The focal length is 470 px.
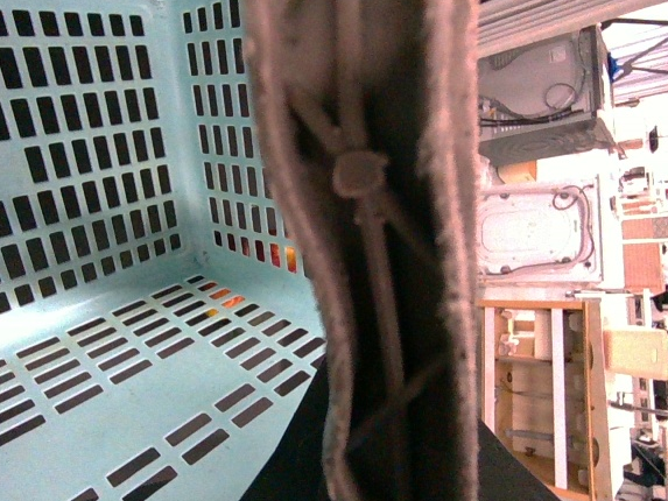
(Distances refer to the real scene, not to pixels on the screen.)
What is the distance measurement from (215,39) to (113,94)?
0.245ft

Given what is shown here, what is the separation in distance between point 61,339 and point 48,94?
0.499 feet

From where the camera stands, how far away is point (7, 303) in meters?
0.280

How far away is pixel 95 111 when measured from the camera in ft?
0.952

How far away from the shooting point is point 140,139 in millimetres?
316

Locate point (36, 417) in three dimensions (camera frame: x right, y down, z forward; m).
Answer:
(-0.156, 0.088, 0.239)

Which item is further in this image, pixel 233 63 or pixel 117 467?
pixel 233 63

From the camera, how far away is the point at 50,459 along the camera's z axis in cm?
21.8

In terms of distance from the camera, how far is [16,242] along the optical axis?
0.909 ft

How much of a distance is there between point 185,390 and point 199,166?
0.163 meters

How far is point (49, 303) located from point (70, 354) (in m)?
0.041

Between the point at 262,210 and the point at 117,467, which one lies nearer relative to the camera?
the point at 117,467

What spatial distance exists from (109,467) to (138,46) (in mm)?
250

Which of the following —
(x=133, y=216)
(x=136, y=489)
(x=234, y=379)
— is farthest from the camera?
(x=133, y=216)

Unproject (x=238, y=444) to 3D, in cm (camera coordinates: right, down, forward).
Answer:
(-4.7, 9.6, 22.8)

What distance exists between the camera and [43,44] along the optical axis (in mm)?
262

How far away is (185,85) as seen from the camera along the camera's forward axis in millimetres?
319

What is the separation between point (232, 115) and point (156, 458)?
0.210 metres

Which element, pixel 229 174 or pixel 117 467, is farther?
pixel 229 174

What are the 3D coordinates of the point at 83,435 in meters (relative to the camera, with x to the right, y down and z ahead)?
(-0.127, 0.093, 0.231)

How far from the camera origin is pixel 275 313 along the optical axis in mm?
316

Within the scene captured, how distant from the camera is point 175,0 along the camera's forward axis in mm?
297

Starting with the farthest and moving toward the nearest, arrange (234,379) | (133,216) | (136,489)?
(133,216) → (234,379) → (136,489)
